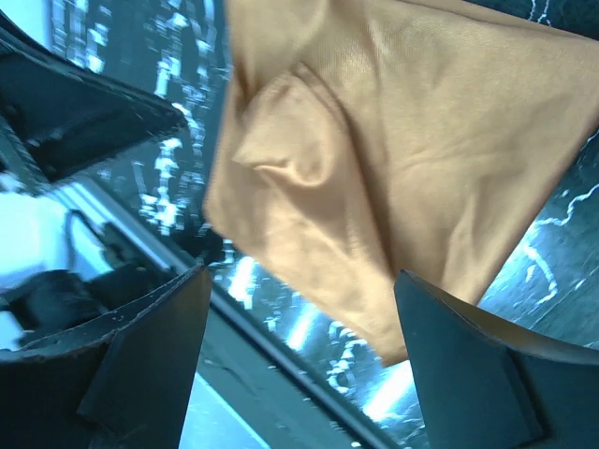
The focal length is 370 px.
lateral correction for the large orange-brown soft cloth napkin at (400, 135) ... Right
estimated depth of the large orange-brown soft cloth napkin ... 0.239 m
